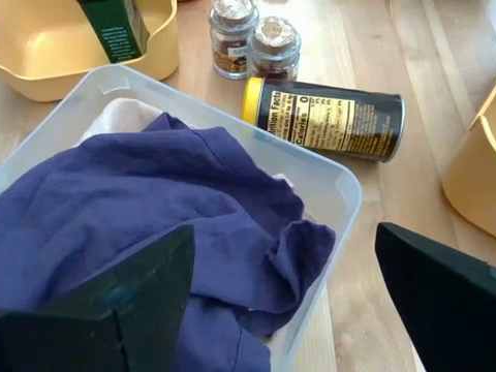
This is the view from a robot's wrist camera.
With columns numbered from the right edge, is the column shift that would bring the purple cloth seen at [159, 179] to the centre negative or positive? negative
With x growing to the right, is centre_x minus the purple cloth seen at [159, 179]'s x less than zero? no
